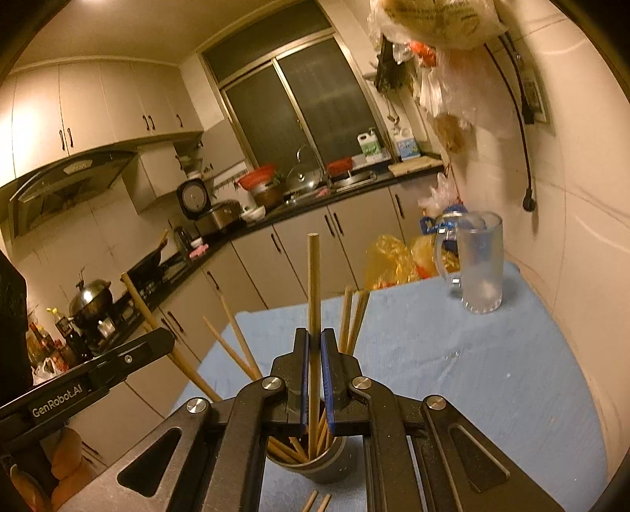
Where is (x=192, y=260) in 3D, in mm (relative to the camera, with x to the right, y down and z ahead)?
(-721, -69, 1352)

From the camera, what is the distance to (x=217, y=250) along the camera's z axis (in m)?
1.46

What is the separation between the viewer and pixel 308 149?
1.75 meters

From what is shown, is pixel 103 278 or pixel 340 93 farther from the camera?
pixel 340 93

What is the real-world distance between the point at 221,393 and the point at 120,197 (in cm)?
166.3

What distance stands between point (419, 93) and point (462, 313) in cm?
98.5

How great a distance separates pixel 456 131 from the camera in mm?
656

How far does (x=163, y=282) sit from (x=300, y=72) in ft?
5.95

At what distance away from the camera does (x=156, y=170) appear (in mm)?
1303

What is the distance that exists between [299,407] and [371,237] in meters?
1.37

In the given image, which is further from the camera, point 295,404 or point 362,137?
point 362,137

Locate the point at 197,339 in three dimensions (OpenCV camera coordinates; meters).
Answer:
(-0.604, 0.357, 1.147)

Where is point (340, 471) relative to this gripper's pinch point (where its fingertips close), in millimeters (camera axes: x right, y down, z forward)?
(30, 173, 60)

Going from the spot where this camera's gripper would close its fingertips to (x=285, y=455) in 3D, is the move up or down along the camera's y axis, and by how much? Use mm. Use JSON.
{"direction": "down", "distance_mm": 124}

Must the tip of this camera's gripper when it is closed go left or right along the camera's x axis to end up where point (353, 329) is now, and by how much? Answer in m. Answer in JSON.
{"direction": "right", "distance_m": 0.029}

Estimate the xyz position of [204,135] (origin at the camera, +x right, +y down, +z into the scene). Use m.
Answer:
(-0.938, -1.203, 1.727)

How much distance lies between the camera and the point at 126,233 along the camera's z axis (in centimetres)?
130.4

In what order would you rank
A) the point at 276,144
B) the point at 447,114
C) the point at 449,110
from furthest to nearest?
1. the point at 276,144
2. the point at 447,114
3. the point at 449,110

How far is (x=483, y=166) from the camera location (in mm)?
590

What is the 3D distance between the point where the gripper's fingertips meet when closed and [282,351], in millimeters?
345

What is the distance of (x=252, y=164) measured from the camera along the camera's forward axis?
6.121ft

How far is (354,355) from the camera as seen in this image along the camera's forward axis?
1.226ft

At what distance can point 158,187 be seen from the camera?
131.4cm

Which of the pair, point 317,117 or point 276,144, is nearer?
point 317,117

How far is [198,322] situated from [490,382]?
1285 mm

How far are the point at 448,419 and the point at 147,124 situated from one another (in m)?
1.91

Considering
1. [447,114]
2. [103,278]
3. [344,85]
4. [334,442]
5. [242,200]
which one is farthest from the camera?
[242,200]
